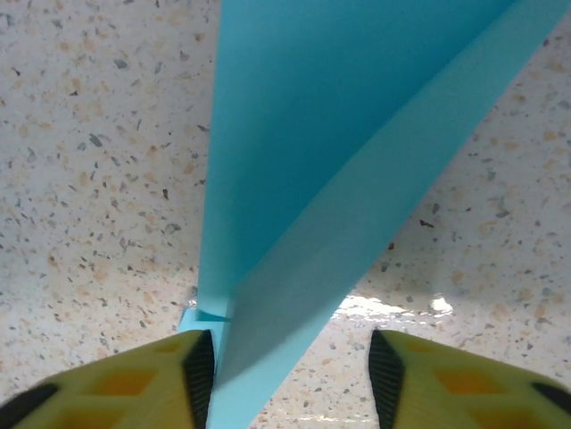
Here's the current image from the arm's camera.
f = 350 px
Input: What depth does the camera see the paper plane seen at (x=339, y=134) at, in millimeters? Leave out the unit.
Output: 101
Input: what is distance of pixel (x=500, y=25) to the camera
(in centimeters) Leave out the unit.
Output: 8.7
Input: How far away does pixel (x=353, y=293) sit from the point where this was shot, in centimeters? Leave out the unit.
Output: 11.3
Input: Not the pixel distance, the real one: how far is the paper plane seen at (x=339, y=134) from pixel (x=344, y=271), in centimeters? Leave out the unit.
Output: 4.2
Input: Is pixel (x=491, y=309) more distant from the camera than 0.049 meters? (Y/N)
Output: Y
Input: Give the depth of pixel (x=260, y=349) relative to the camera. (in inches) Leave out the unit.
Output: 4.8
